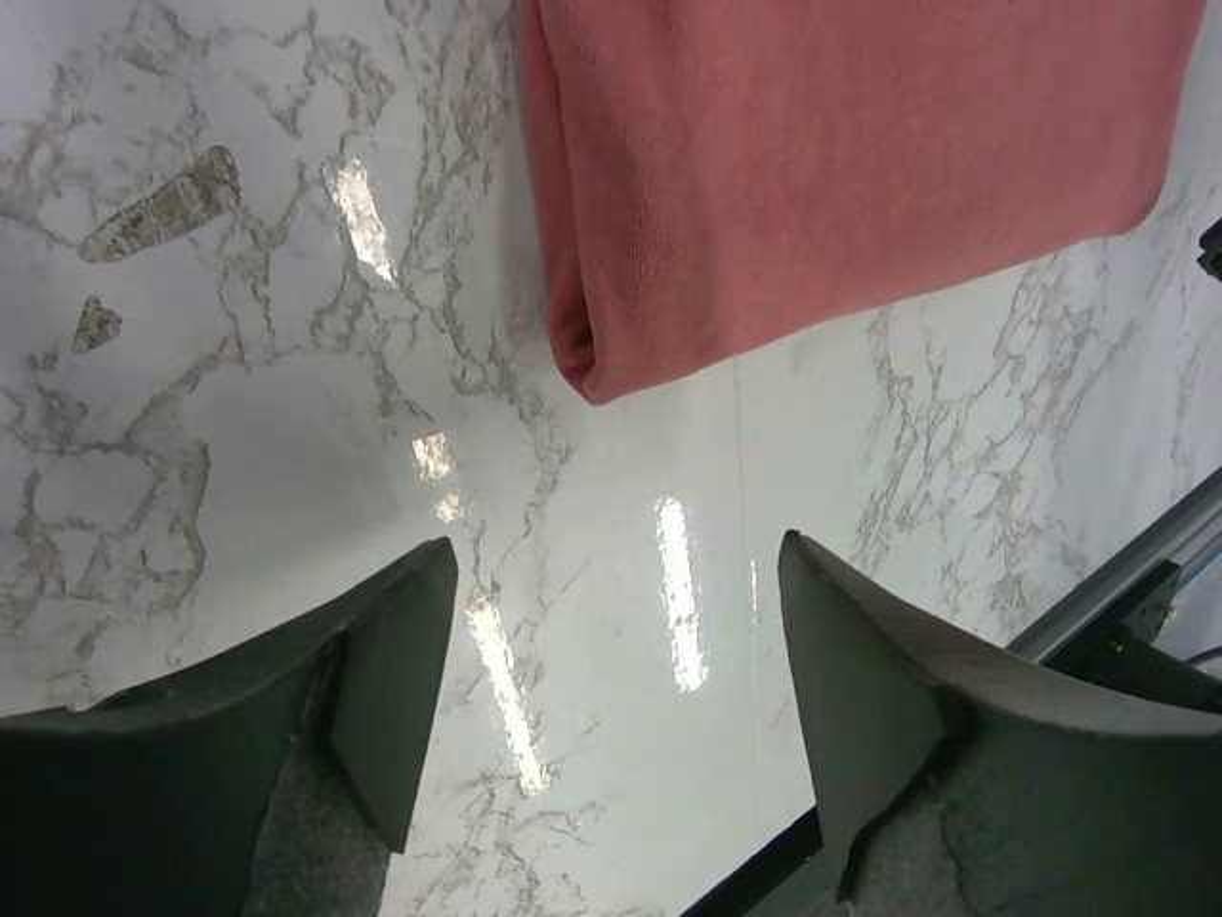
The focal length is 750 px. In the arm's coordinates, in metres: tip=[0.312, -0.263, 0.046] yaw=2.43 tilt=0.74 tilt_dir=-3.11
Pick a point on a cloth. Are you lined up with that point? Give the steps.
Cloth: pixel (757, 170)
Where the gripper would land if lowered vertically: (528, 491)
Offset right in the image ~ 0.039 m
Offset up in the image ~ 0.070 m
Image right, in the arm's axes = (cos(yaw), sin(yaw)) = (cos(2.43), sin(2.43)) = (-0.757, 0.653)
Image up, in the arm's axes = (-sin(yaw), cos(yaw)) = (-0.653, -0.757)
Move = offset right * image right + offset up * image up = 0.039 * (-0.757, 0.653) + 0.070 * (-0.653, -0.757) = (-0.075, -0.028) m
Target = tip + move = (0.312, -0.263) + (-0.075, -0.028) = (0.237, -0.291) m
Length of the move = sqrt((-0.075)**2 + (-0.028)**2) = 0.080 m
Lined up (within 0.02 m)? 0.080 >= 0.02, so no
